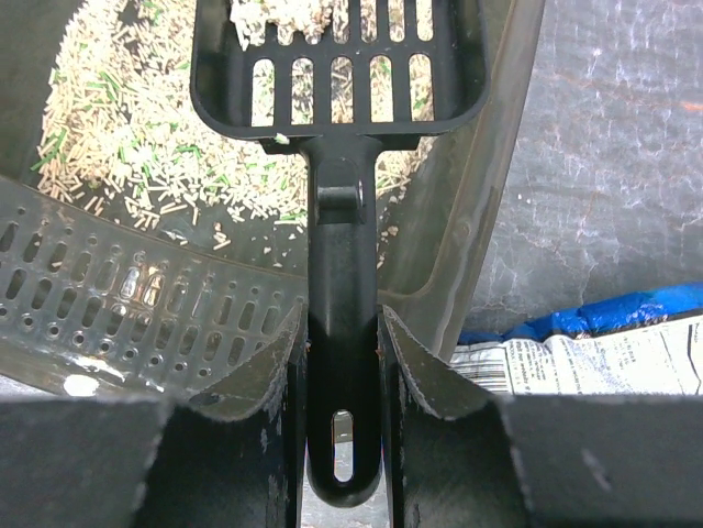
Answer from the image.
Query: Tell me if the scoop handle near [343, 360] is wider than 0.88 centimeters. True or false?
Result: True
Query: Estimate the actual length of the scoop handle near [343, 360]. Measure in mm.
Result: About 113 millimeters
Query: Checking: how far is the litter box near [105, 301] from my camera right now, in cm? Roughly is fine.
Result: About 17 centimeters
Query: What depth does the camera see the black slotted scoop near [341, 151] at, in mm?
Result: About 139 millimeters
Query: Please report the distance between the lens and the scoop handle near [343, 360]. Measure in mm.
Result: About 130 millimeters
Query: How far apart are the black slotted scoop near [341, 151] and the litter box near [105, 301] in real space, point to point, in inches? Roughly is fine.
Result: About 5 inches
